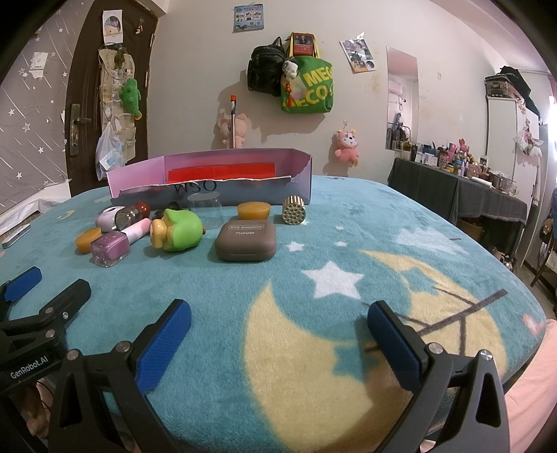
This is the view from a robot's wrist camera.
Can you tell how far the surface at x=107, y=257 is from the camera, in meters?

0.141

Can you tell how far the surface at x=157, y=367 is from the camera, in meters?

0.065

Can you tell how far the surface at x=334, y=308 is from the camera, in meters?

0.116

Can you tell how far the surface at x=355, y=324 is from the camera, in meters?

0.105

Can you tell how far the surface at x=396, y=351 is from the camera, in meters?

0.070

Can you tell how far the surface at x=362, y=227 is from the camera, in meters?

0.222

